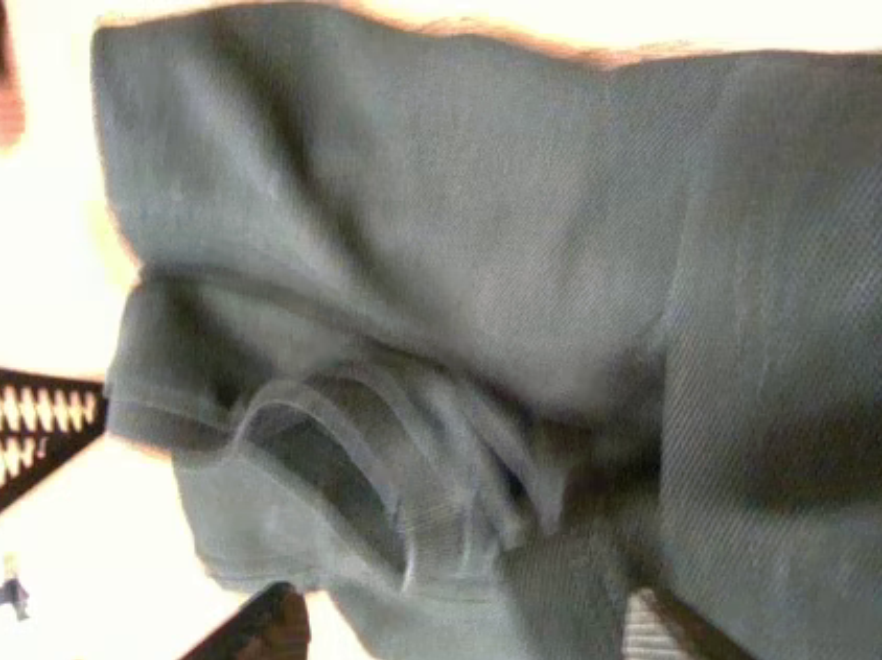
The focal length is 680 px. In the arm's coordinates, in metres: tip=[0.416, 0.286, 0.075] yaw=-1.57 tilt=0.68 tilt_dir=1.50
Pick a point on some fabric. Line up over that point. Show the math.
Fabric: pixel (669, 326)
Going straight down, the gripper lands at: (676, 440)
Offset right in the picture ~ -0.004 m
Offset up in the picture ~ 0.025 m
Picture right, in the arm's axes = (cos(yaw), sin(yaw)) = (cos(-1.57), sin(-1.57)) = (0.001, -1.000)
Picture up, in the arm's axes = (-sin(yaw), cos(yaw)) = (1.000, 0.001)
Move = offset right * picture right + offset up * picture up = -0.004 * (0.001, -1.000) + 0.025 * (1.000, 0.001) = (0.025, 0.004) m
Goal = tip + move = (0.416, 0.286) + (0.025, 0.004) = (0.441, 0.290) m
Length of the move = sqrt(0.025**2 + 0.004**2) = 0.025 m
Lined up already (within 0.02 m)? 0.025 >= 0.02, so no
